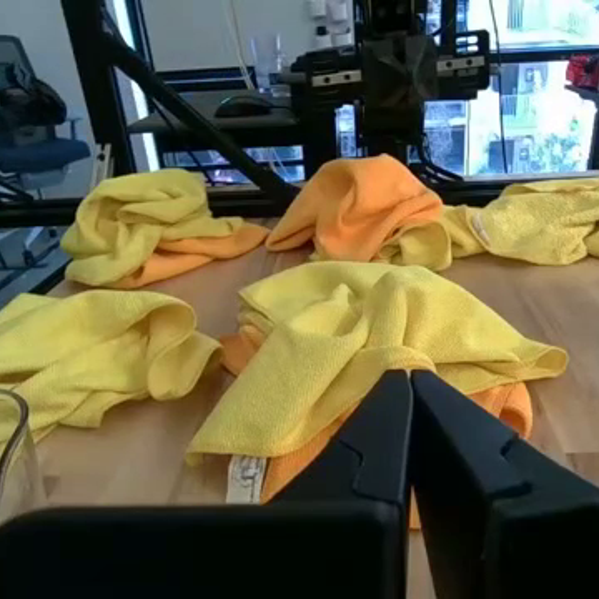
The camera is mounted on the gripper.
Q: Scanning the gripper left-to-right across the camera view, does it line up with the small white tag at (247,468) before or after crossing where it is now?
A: before
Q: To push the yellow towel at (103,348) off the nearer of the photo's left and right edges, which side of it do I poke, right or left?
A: right
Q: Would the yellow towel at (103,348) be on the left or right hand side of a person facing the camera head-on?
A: right
